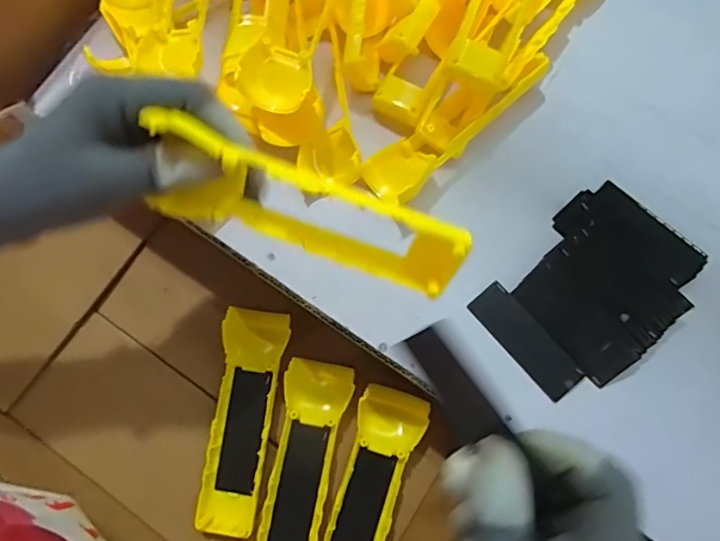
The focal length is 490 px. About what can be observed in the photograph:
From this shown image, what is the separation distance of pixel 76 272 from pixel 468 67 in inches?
14.00

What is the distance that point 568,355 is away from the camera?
1.167ft

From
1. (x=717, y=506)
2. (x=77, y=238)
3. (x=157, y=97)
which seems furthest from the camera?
(x=77, y=238)

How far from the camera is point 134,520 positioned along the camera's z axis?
1.222 feet

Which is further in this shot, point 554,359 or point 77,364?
point 77,364

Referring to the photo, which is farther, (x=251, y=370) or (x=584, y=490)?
(x=251, y=370)

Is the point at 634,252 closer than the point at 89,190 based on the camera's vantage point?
No

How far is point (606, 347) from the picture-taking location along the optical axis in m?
0.349

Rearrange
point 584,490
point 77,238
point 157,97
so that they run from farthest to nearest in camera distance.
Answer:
1. point 77,238
2. point 157,97
3. point 584,490

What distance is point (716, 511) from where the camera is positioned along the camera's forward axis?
347 millimetres

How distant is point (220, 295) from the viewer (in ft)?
1.323

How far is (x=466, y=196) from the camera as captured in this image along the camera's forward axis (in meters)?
0.383

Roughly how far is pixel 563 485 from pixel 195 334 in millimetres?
301

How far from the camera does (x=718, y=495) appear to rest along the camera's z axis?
1.147ft

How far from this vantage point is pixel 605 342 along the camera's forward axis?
13.77 inches

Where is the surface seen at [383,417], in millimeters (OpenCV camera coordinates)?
(18, 112, 375)

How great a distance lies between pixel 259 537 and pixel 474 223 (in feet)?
0.917

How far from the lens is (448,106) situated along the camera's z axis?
393 millimetres

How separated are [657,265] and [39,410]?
1.573 feet

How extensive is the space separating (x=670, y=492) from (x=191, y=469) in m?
0.356

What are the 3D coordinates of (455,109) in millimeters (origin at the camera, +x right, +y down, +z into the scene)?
(77, -130, 396)

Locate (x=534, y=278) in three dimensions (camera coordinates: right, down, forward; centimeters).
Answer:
(13.0, 0.6, 36.6)

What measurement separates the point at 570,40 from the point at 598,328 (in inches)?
9.54
